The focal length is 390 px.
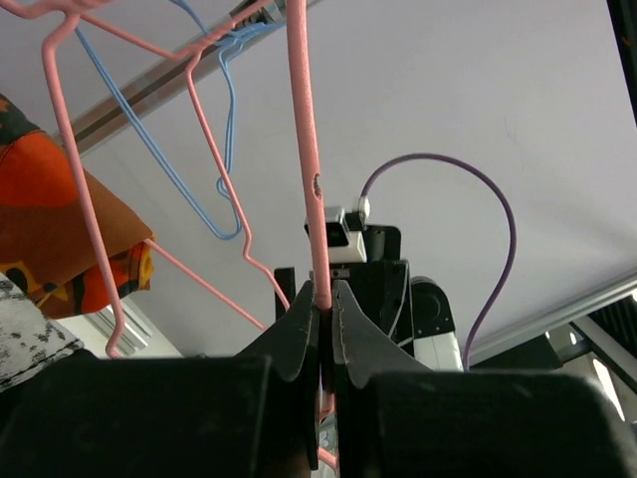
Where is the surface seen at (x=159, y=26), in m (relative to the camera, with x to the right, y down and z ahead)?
(-0.245, -0.318, 0.574)

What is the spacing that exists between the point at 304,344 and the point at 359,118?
0.607 meters

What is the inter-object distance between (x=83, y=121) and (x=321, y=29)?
0.360 m

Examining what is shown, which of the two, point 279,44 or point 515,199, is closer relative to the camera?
point 279,44

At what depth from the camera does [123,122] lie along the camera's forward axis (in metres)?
0.480

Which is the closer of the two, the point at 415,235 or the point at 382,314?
the point at 382,314

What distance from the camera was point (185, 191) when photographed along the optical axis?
0.483 meters

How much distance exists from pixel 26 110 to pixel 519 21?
0.789 meters

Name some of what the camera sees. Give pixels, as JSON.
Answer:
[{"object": "thin pink hanger", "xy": [304, 149]}]

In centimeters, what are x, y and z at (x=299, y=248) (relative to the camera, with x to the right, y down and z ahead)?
(-4.6, 1.7, 73.7)

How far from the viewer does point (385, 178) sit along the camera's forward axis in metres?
0.689

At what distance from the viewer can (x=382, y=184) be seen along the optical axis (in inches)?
27.31

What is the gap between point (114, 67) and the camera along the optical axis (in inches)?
23.41

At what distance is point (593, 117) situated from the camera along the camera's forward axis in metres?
0.658

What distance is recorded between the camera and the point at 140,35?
578 millimetres

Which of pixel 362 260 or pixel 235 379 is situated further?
pixel 362 260

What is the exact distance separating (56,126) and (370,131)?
1.694 ft

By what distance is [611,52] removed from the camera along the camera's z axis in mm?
619
